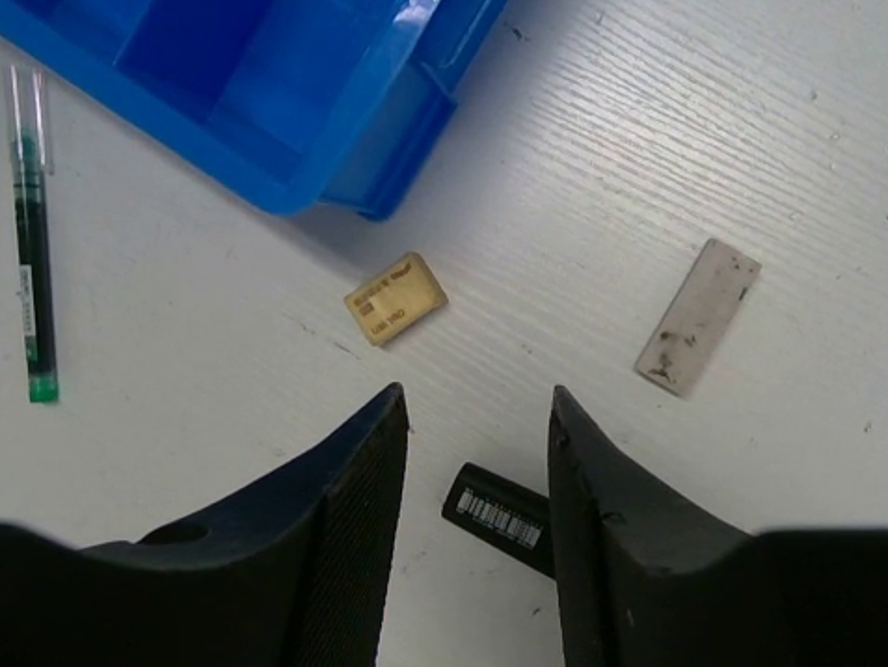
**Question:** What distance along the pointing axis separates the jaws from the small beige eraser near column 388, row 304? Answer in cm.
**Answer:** I'd say 9.6 centimeters.

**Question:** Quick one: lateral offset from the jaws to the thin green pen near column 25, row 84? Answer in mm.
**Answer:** 199 millimeters left, roughly.

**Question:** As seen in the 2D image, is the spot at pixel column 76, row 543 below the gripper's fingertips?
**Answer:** Yes.

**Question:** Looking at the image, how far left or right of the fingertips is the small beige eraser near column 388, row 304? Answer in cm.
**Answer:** Around 3.9 centimeters left.

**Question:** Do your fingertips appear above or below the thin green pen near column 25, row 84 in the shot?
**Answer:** The fingertips appear below the thin green pen near column 25, row 84 in the shot.

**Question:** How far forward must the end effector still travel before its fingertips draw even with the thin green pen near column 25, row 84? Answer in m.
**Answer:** About 0.187 meters, forward only.

